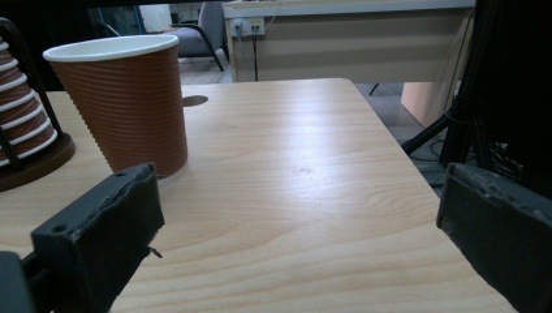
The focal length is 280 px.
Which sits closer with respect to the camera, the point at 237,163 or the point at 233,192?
the point at 233,192

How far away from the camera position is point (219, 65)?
10.836 feet

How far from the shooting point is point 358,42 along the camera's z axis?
4.738 feet

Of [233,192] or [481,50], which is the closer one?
[233,192]

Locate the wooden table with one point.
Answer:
(313, 170)

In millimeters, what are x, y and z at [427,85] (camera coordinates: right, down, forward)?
(926, -429, 1710)

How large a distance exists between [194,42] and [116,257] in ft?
11.241

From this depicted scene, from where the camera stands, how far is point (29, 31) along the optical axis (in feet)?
3.657

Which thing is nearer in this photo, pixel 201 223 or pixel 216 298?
pixel 216 298

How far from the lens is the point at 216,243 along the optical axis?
181 mm

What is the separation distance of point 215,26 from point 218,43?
185 mm

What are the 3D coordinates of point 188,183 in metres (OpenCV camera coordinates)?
(-0.074, 0.023, 0.240)

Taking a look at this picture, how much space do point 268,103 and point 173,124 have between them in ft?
0.634

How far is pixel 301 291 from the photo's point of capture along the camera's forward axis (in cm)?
15.0

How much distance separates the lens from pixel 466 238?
0.076m

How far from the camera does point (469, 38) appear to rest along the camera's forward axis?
1.391 meters

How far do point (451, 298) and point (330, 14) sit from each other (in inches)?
57.76

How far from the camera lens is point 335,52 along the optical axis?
1474 mm
